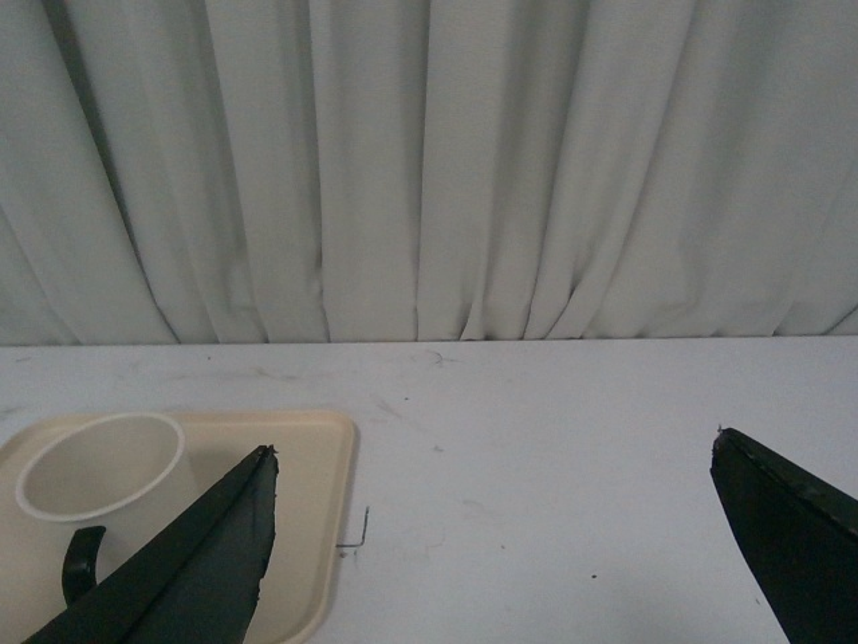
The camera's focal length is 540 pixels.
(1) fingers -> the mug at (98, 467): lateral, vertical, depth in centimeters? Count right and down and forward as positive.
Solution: [-24.0, +19.9, +19.4]
